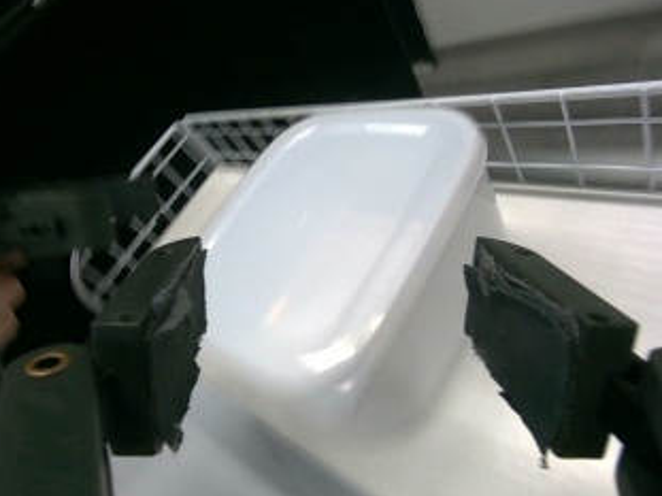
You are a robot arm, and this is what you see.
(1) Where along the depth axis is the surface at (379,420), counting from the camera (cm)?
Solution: 38.8 cm
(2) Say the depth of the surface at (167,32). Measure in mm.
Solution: 876 mm
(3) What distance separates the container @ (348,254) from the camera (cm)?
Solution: 30.8 cm
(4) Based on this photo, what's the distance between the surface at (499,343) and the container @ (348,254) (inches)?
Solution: 8.5 in
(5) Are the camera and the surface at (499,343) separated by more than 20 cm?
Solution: no
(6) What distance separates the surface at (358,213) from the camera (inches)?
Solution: 12.8 in
